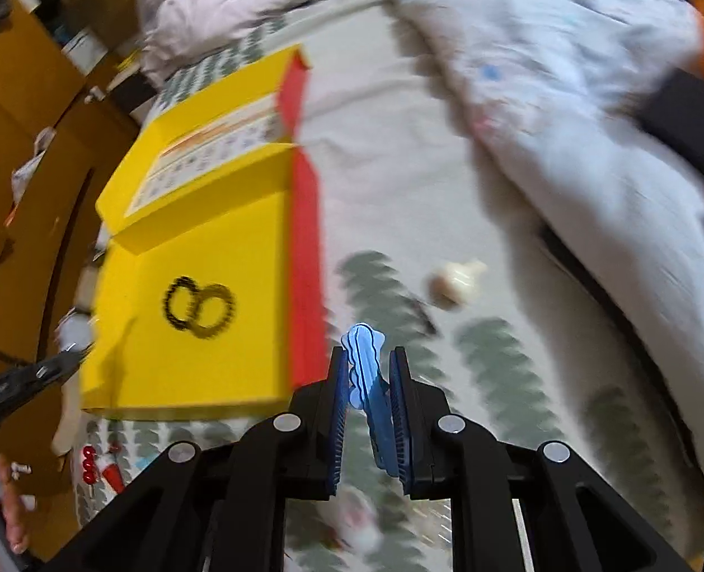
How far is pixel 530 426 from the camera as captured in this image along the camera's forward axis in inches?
8.37

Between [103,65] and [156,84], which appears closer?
[156,84]

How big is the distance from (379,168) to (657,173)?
0.27 meters

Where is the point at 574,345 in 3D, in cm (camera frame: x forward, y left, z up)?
(23.0, -17.3, -4.9)

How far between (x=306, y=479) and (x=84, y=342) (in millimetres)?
271

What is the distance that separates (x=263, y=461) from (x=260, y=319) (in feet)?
0.87

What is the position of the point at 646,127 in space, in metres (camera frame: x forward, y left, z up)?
(0.175, -0.228, 0.122)

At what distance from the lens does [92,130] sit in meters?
1.15

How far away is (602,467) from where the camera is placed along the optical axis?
179 millimetres

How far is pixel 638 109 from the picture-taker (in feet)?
0.60

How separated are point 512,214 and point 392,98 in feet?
0.73

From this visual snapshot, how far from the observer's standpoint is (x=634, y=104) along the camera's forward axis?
0.19 metres

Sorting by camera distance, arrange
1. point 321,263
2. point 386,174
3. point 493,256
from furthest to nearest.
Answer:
point 386,174 > point 321,263 > point 493,256

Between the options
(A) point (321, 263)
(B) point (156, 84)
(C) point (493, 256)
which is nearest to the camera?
(C) point (493, 256)

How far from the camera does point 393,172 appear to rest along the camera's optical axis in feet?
1.13

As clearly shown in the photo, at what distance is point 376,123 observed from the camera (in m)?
0.38

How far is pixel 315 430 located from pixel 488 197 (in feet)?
0.94

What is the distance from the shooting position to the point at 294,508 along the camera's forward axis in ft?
0.80

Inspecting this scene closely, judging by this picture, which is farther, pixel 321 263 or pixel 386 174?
pixel 386 174

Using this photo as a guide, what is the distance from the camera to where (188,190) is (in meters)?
0.38

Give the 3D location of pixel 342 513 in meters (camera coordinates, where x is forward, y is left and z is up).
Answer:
(0.230, 0.009, -0.178)

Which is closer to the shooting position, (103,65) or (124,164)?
(124,164)

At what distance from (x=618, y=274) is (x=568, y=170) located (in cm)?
8.6
